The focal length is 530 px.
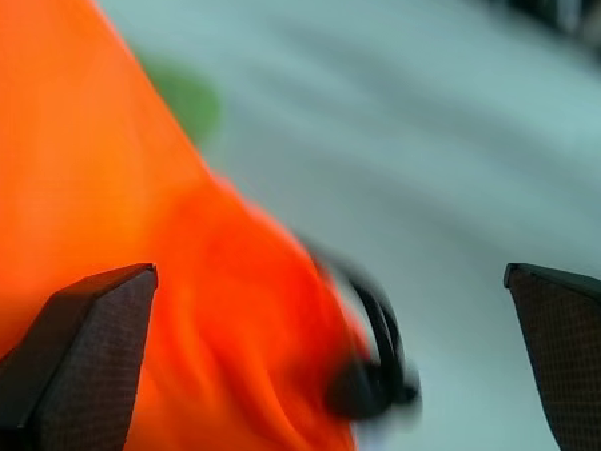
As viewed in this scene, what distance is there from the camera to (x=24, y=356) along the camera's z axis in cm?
6.4

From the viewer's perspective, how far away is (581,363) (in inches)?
3.09

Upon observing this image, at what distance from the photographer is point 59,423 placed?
6.2cm

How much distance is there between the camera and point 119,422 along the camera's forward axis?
0.081 m

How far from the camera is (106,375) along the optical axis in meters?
0.076

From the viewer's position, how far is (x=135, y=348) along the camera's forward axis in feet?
0.293

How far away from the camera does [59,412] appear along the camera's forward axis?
0.062 metres
